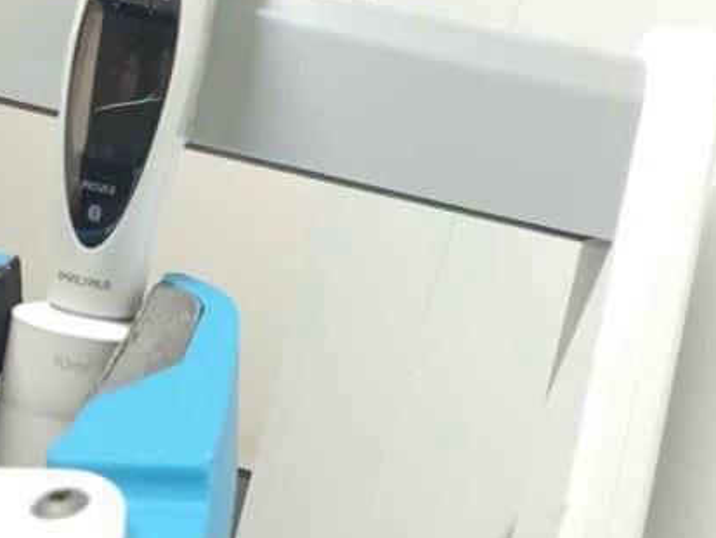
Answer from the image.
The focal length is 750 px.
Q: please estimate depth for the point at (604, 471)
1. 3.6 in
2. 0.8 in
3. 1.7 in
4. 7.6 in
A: 4.
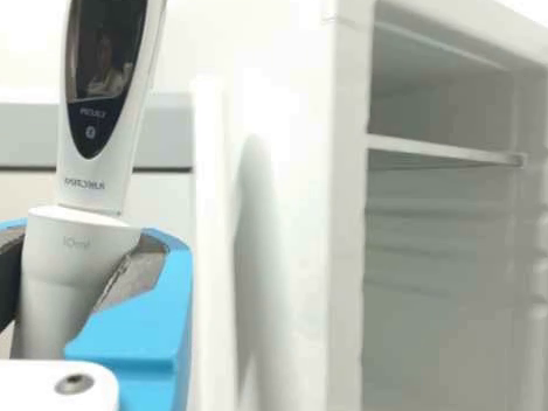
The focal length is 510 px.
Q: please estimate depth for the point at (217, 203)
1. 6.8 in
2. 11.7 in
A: 2.
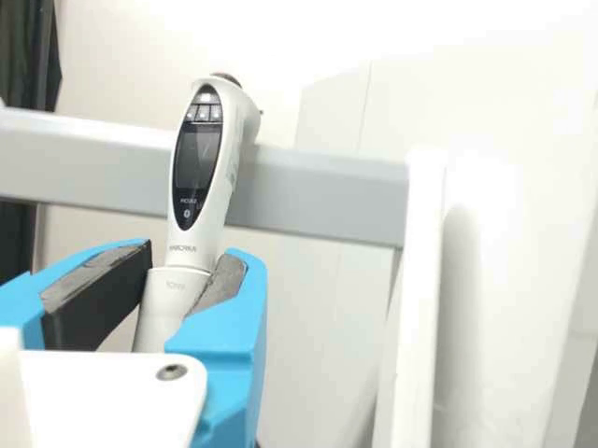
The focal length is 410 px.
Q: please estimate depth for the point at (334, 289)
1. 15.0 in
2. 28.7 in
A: 1.
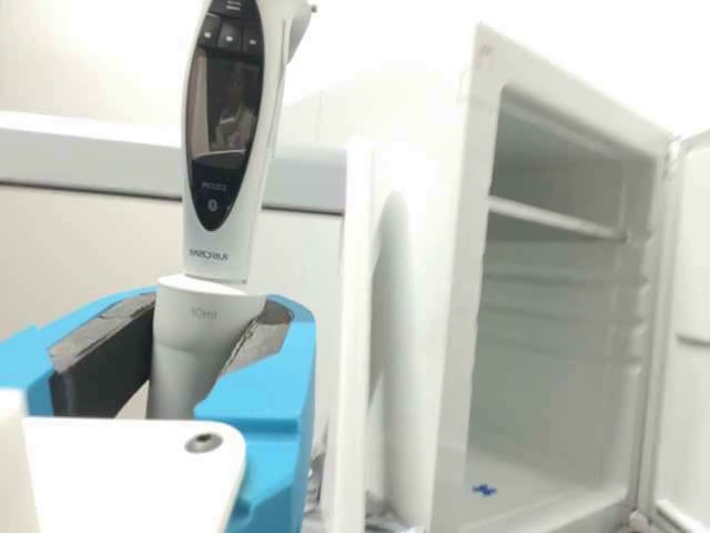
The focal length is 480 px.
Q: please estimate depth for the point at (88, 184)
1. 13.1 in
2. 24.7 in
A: 1.
